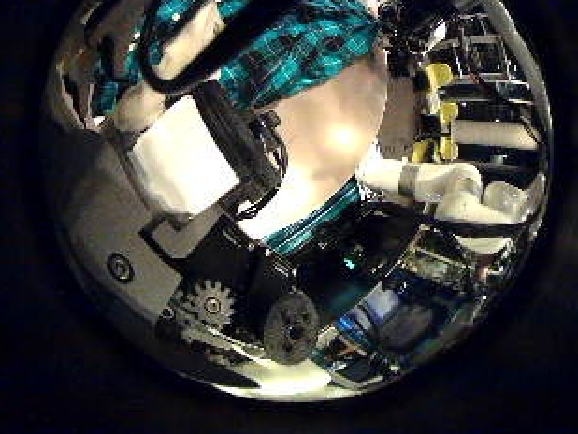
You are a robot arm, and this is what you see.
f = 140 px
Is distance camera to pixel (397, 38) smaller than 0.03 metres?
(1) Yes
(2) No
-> 2
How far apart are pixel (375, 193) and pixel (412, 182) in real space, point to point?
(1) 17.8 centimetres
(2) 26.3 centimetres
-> 1
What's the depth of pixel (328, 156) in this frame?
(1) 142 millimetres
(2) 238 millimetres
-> 2
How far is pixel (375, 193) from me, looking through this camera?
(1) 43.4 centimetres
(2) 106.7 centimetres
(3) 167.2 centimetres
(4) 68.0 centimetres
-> 1
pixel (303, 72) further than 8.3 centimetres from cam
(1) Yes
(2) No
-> 1
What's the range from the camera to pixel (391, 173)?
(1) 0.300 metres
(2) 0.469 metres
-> 1
